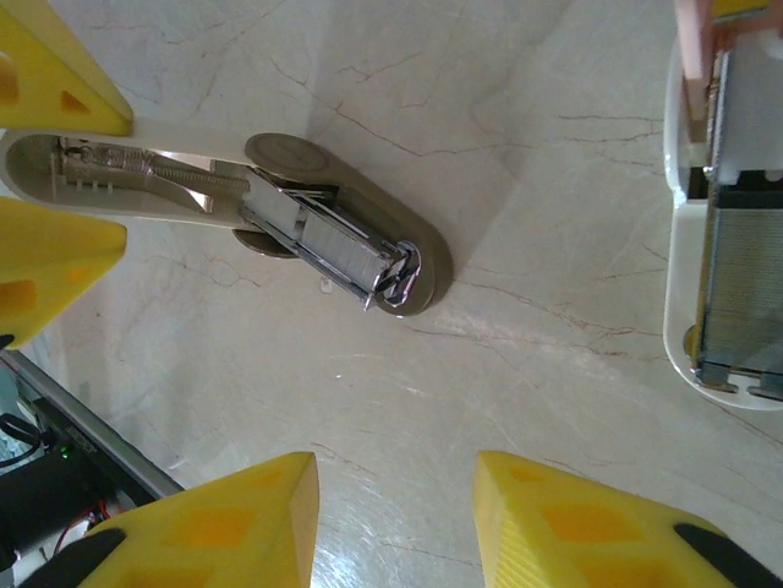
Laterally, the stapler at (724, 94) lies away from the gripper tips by 0.05 meters to the right.
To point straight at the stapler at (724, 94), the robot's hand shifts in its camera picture up.
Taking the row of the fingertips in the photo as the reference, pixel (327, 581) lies below it.
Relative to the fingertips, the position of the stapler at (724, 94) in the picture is higher.
